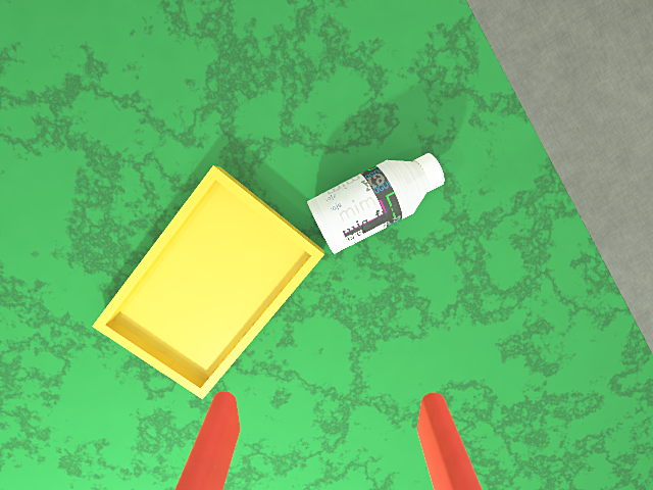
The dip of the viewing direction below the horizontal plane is 79 deg.
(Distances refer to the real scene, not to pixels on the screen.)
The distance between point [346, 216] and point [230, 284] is 134 millimetres.
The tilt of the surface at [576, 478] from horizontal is 0 deg.
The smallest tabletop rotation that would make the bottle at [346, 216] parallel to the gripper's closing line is 27 deg.
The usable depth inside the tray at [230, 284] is 12 millimetres.
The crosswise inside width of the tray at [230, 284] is 107 millimetres.
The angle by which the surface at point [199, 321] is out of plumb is 90 deg.
